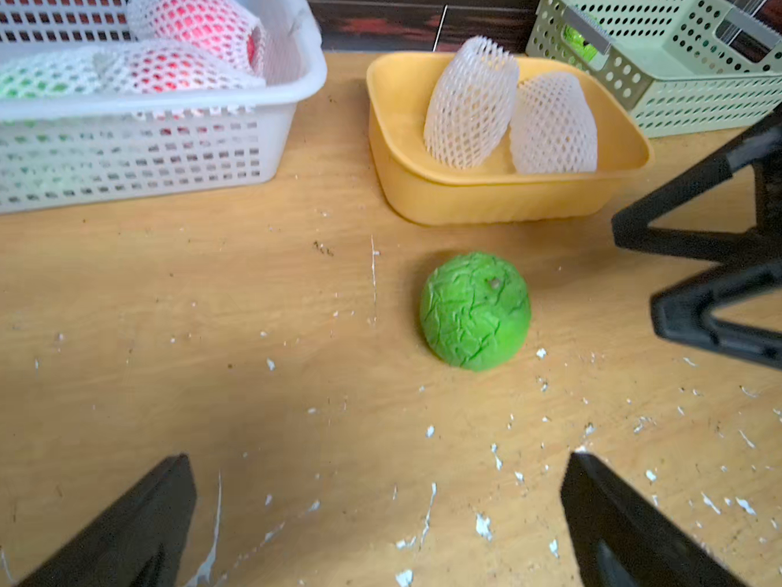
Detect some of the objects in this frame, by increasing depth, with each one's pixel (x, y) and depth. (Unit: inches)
1. green ball: [475, 313]; 8.9 in
2. white foam fruit net: [155, 66]; 10.8 in
3. yellow plastic basket: [423, 189]; 11.5 in
4. white foam fruit net: [471, 106]; 12.9 in
5. white foam fruit net: [553, 130]; 13.5 in

